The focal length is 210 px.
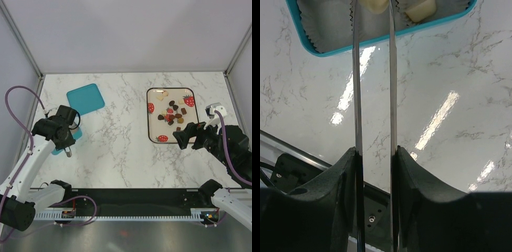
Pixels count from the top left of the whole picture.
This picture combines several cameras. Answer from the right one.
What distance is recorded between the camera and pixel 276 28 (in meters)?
0.265

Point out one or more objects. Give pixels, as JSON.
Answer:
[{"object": "teal box", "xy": [321, 50]}]

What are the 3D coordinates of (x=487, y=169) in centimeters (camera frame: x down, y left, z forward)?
(6.7, -15.6, 31.9)

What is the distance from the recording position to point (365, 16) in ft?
0.818

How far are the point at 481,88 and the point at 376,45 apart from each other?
14.9 centimetres

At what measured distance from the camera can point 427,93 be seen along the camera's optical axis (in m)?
0.283

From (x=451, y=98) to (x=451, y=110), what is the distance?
0.016 meters

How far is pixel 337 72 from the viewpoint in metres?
0.281

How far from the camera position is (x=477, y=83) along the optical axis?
0.274 m

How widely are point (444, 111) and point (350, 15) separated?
0.173 meters

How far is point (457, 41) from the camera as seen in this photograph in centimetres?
25.8

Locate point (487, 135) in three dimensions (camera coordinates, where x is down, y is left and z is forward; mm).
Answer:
(13, -146, 299)

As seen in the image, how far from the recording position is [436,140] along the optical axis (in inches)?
12.10

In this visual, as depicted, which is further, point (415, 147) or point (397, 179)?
point (415, 147)

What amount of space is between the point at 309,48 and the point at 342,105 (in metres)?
0.096

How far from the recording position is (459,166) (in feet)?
1.050

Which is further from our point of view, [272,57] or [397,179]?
[272,57]

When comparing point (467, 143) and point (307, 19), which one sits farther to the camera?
point (467, 143)
